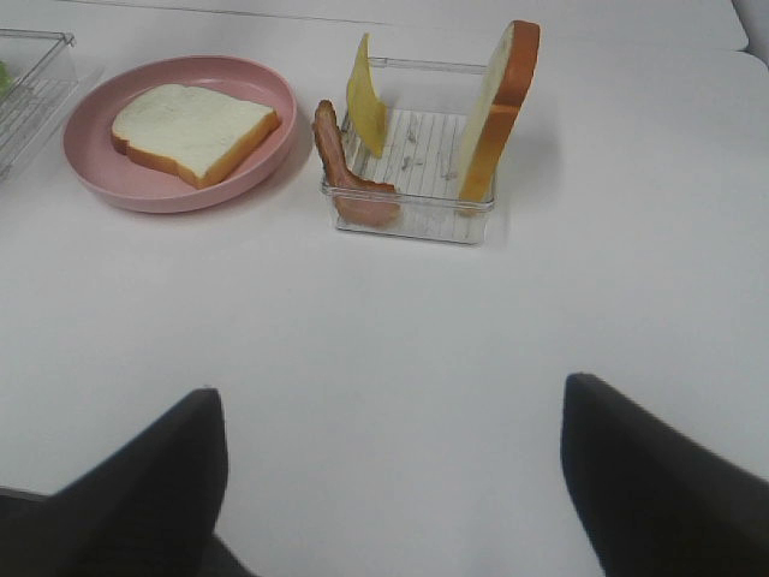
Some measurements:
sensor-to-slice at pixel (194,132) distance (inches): 20.8
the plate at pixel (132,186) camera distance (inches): 20.2
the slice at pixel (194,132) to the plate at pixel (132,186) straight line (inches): 2.8
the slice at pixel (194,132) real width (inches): 5.0
